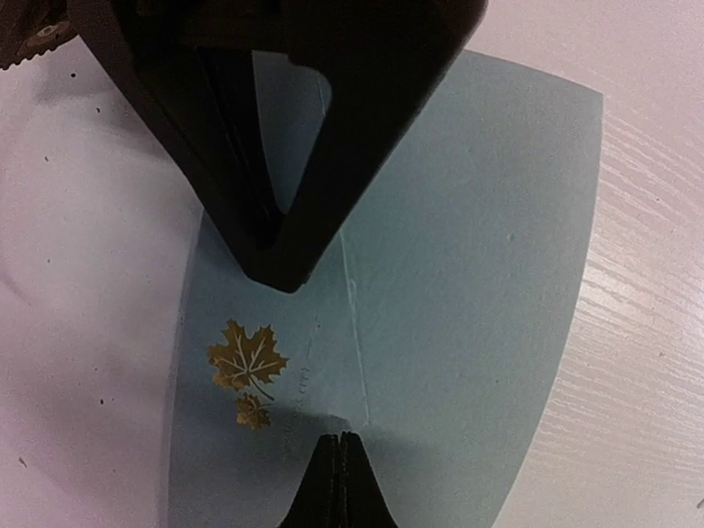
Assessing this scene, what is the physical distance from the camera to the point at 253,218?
0.08 m

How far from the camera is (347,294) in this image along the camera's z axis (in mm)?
99

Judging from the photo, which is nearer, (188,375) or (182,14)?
(182,14)

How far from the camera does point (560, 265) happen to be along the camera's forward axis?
0.09 meters

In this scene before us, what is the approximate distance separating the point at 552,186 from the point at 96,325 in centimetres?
15.3

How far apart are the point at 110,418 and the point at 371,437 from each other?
9.5 cm

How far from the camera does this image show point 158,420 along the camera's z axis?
0.11 m

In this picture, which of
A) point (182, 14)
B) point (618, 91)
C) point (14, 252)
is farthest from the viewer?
point (14, 252)

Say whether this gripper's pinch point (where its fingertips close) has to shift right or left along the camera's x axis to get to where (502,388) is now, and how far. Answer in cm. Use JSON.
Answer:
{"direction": "right", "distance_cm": 4.6}

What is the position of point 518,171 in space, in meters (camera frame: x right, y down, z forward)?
(0.049, -0.024, 0.094)

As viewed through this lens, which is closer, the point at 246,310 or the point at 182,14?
the point at 182,14

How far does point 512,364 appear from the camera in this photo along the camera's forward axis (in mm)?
95

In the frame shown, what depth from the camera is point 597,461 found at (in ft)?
0.30

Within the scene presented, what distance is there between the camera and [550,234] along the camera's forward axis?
0.09 meters

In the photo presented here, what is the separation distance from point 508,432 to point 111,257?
13.7 centimetres

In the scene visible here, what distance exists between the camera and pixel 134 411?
0.11 metres

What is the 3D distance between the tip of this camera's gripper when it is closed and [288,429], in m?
0.02

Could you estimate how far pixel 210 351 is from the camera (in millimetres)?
104

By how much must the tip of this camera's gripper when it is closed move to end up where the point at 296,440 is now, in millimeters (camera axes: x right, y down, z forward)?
(-13, 2, 9)

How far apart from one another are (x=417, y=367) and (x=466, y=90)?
7.9cm

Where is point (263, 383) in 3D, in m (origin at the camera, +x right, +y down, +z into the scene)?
(-0.023, 0.036, 0.103)

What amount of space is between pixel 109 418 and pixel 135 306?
0.05 metres

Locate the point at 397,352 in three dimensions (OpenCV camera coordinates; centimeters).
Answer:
(1.5, 2.6, 9.8)

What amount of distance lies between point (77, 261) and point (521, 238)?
5.68 inches

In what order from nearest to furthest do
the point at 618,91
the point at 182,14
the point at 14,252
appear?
the point at 182,14 < the point at 618,91 < the point at 14,252

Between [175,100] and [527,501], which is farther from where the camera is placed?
[527,501]

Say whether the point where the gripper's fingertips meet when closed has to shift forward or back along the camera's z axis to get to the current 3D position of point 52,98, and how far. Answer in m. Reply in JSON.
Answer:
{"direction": "forward", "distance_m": 0.018}
